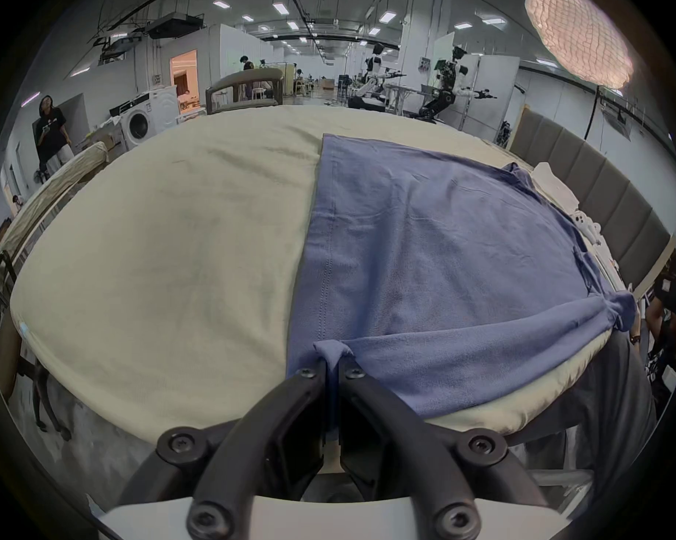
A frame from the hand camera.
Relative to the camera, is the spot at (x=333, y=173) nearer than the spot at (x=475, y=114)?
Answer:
yes
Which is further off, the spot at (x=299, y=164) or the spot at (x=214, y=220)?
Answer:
spot at (x=299, y=164)
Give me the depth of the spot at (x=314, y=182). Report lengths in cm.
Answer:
23.3
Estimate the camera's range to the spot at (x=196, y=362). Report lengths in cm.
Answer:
9.7
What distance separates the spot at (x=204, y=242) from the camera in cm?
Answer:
15.7
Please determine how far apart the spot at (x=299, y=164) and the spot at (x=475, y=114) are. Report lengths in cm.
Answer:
372.4
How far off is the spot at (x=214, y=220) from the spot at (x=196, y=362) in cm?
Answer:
13.5
